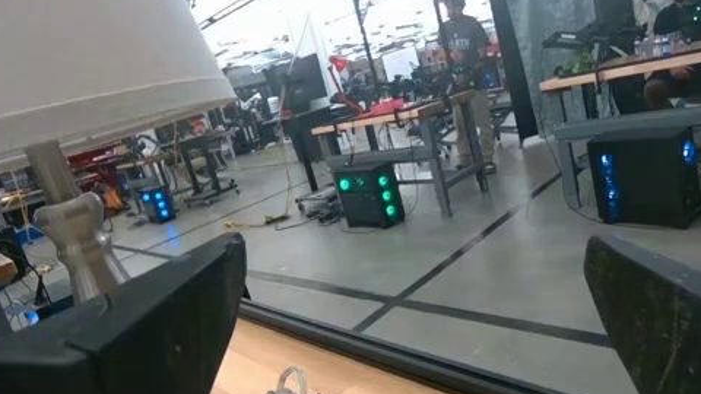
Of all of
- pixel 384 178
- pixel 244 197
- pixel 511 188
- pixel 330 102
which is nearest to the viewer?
pixel 384 178

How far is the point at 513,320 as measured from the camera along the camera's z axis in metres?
2.042

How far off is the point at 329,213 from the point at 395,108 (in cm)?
121.1

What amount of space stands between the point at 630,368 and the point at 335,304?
266.1 cm

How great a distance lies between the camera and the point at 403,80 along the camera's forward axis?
3.818 m

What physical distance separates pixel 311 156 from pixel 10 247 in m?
2.961

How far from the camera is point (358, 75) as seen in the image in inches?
179.80

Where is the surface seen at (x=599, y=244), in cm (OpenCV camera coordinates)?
(5.4, 1.0, 10.0)

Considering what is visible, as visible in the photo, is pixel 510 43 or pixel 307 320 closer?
pixel 307 320

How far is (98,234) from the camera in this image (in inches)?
12.98

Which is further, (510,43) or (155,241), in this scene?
(155,241)

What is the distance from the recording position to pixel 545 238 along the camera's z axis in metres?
2.765

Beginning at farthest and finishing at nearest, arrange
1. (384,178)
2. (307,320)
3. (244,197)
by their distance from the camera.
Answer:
(244,197) > (384,178) > (307,320)

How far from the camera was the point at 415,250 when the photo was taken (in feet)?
10.315

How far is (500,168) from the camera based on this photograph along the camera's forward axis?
15.332 ft

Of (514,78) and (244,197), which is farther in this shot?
(244,197)

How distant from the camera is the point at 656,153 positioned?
2.440 meters

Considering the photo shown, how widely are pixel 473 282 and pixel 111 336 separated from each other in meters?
2.547

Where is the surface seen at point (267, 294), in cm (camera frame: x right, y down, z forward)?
(-52.6, 62.3, 311.1)

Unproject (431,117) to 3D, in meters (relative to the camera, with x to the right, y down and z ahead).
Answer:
(0.604, -0.590, 3.486)

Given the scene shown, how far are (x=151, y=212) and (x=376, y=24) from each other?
348.4 centimetres

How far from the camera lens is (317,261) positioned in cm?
344.5

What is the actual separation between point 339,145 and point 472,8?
6.394 feet
